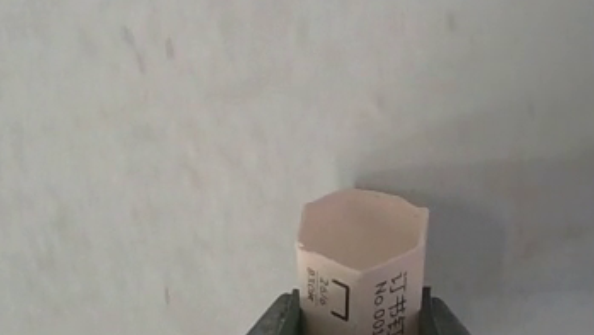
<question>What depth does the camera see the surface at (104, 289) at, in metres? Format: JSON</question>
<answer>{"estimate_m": 0.172}</answer>
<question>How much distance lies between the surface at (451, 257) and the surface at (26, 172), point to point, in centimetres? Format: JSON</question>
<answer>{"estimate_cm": 9.3}</answer>
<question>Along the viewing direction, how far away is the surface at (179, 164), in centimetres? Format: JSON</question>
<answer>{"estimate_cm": 15.6}</answer>
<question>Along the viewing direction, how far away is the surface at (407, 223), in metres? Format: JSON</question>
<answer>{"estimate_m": 0.131}</answer>
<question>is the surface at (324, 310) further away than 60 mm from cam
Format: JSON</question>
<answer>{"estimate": true}</answer>
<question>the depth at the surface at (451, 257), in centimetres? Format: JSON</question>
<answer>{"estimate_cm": 15.0}</answer>
